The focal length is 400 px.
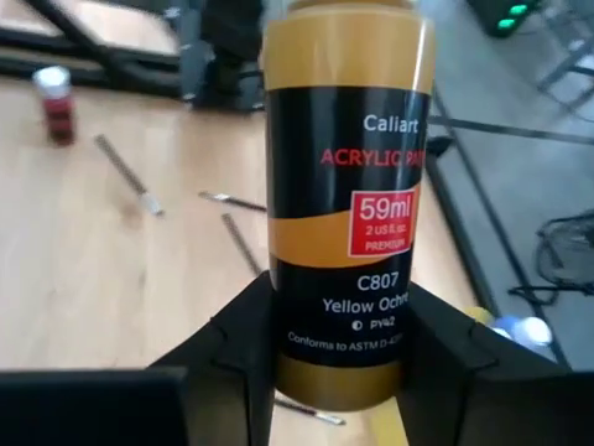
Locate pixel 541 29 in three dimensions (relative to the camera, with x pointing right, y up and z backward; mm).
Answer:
(2141, 1696, -3479)

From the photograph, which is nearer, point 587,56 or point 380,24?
point 380,24

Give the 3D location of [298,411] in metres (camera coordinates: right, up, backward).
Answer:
(0.002, -0.210, -0.447)

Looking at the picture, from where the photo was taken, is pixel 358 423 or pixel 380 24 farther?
pixel 358 423

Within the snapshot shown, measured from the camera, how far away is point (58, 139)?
48.9cm

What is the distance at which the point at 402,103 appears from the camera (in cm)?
7.2

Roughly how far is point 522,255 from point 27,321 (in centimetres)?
214.1

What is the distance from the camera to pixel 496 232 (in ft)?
6.663

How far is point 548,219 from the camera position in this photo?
2.244 m

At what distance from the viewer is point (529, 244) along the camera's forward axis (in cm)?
207.1

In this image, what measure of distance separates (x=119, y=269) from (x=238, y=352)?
1.421ft

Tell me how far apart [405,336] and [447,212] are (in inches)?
25.34

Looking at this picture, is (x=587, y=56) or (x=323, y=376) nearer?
(x=323, y=376)

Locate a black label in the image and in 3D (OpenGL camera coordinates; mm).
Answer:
(348,161), at (9, 11, -73)

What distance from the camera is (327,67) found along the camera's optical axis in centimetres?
6.9

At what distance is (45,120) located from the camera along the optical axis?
470 mm

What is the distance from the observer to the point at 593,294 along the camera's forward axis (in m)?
1.588

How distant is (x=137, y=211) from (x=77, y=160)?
0.100 m
